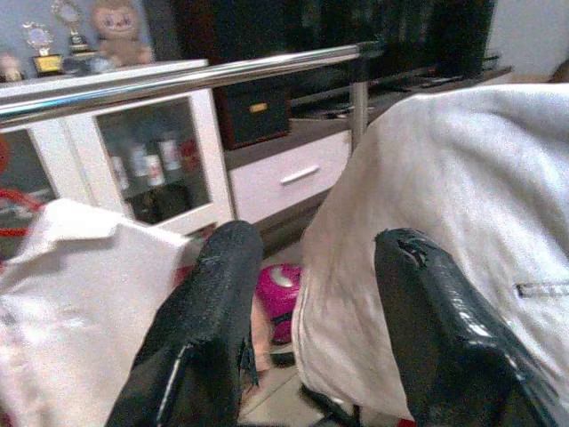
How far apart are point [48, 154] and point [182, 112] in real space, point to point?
32.8 centimetres
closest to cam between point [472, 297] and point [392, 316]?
point [472, 297]
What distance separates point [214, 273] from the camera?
7.2 centimetres
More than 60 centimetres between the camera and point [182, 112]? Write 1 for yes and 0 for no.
1
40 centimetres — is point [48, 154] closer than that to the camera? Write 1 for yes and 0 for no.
0
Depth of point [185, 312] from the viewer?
6.5 centimetres
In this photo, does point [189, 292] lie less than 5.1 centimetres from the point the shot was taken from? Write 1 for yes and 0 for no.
0
